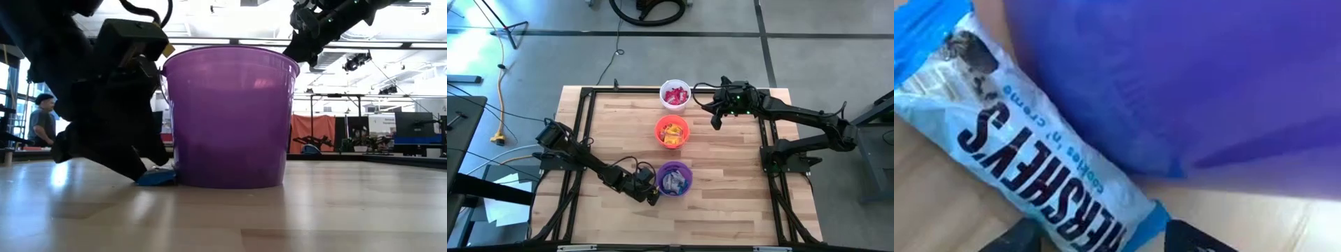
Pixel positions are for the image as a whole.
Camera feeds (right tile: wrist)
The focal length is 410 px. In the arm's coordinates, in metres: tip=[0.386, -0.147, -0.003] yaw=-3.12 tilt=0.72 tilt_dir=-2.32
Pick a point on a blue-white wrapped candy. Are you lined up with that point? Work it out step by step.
Blue-white wrapped candy: pixel (1030, 156)
Where the gripper would land if it went straight down: (1107, 241)
Offset right in the image ≈ -0.026 m
Offset up in the image ≈ 0.021 m
Image right, in the arm's axes = (cos(yaw), sin(yaw)) = (cos(-3.12), sin(-3.12)) = (-1.000, -0.022)
Image up, in the arm's axes = (-sin(yaw), cos(yaw)) = (0.022, -1.000)
Move = offset right × image right + offset up × image up = -0.026 × (-1.000, -0.022) + 0.021 × (0.022, -1.000) = (0.026, -0.020) m
New position = tip + move = (0.386, -0.147) + (0.026, -0.020) = (0.412, -0.167) m
Distance to move = √(0.026² + (-0.020)²) = 0.033 m
Lined up (within 0.02 m)? 0.033 ≥ 0.02, so no
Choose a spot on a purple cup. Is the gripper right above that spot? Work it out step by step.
Purple cup: pixel (1231, 44)
Where the gripper would land if it went straight down: (1107, 241)
Offset right in the image ≈ -0.014 m, after correcting for the viewing angle (in raw pixels, the point is right of the landing spot)
Offset up in the image ≈ 0.031 m
Image right, in the arm's axes = (cos(yaw), sin(yaw)) = (cos(-3.12), sin(-3.12)) = (-1.000, -0.022)
Image up, in the arm's axes = (-sin(yaw), cos(yaw)) = (0.022, -1.000)
Move = offset right × image right + offset up × image up = -0.014 × (-1.000, -0.022) + 0.031 × (0.022, -1.000) = (0.015, -0.031) m
New position = tip + move = (0.386, -0.147) + (0.015, -0.031) = (0.401, -0.178) m
Distance to move = √(0.015² + (-0.031)²) = 0.034 m
Lined up (within 0.02 m)? 0.034 ≥ 0.02, so no
